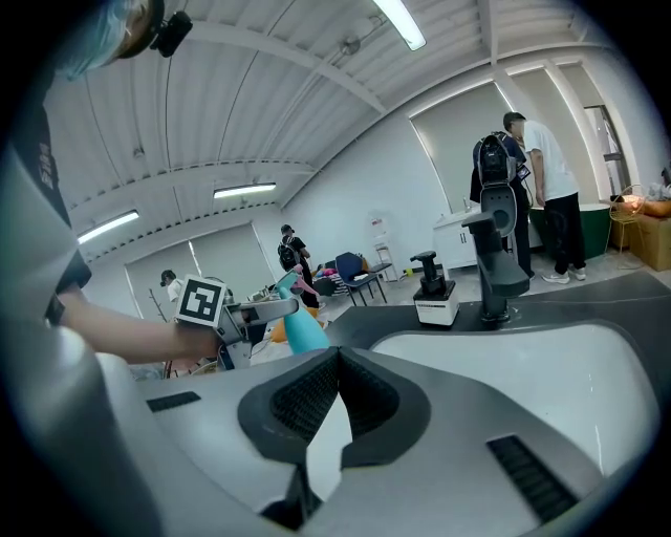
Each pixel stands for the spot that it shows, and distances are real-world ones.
What's the as-the-crow-flies distance from the spot at pixel 265,409 to the spot at pixel 408,201?

Approx. 290cm

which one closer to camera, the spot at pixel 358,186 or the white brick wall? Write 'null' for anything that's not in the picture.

null

Point to the spray bottle, then give the depth in centimetres. Write 'null' for anything that's not in the picture.

305,329, 29cm

